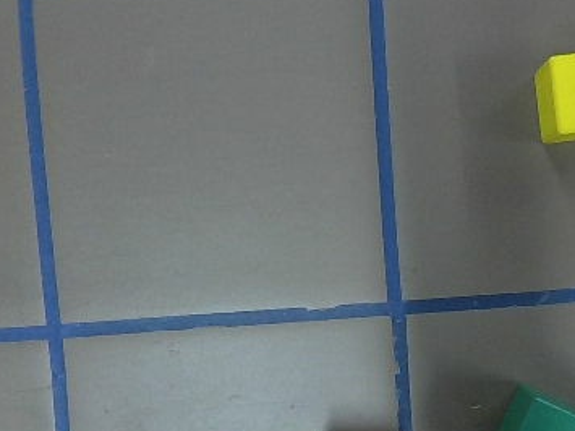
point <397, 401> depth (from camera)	51.5 centimeters
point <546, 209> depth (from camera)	50.7 centimeters
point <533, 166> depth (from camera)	50.9 centimeters
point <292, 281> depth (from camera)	52.4 centimeters
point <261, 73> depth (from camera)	53.0 centimeters
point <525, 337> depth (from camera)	50.6 centimeters
